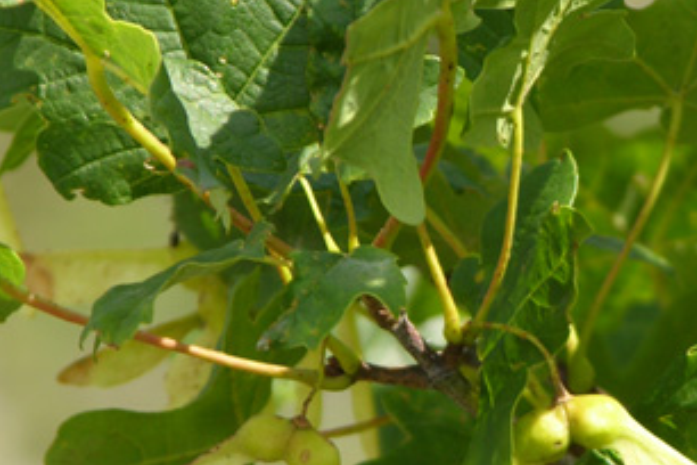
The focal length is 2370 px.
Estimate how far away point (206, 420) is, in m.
0.313
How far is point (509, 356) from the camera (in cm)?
27.3
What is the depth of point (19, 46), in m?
0.278
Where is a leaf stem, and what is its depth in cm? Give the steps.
Position in the image: (165, 340)
Edge pixels: (3, 292), (315, 384)
Apparent size = sqrt((315 - 3)^2 + (384 - 292)^2) = 325 px
Actual size: about 3.8 cm
Depth = focal length * actual size / apparent size = 2370 * 3.8 / 325 = 27.7 cm
